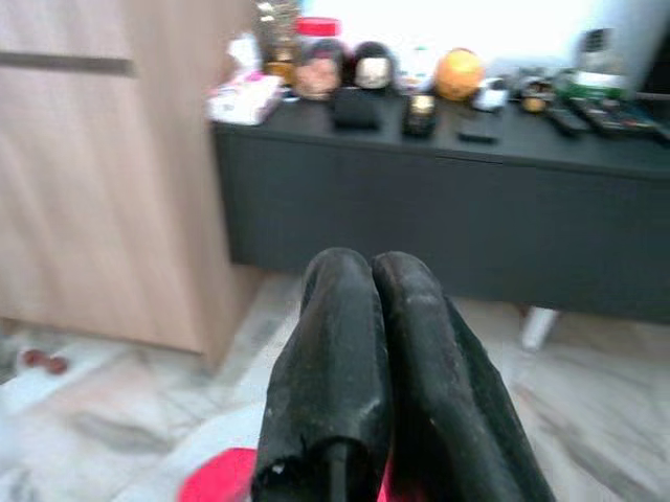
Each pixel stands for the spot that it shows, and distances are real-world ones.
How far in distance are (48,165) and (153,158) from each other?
0.200 metres

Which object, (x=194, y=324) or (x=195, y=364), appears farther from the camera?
(x=195, y=364)

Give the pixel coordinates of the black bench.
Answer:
(440, 199)

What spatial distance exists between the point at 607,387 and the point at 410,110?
0.797 meters

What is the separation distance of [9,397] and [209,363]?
431mm

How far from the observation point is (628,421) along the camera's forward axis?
91.4 centimetres

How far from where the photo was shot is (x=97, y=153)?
2.183 feet

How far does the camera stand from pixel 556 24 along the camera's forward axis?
93.6 centimetres

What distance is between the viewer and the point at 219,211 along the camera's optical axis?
87.7 centimetres

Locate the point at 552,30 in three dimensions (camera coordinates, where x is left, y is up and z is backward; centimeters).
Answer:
(-49.4, 48.4, -94.5)

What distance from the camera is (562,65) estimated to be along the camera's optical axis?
98.2 cm

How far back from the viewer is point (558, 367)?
1.027m

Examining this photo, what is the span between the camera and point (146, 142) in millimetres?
638

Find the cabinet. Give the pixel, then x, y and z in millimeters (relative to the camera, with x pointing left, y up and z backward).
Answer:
(94,157), at (383, 140, -672)

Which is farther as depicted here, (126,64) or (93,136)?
(93,136)

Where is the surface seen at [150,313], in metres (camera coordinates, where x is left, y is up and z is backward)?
(0.384, -0.143, -0.877)

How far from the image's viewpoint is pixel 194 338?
90.2cm

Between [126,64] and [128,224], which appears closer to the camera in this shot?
[126,64]

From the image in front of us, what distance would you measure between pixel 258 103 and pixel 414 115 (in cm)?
28.9
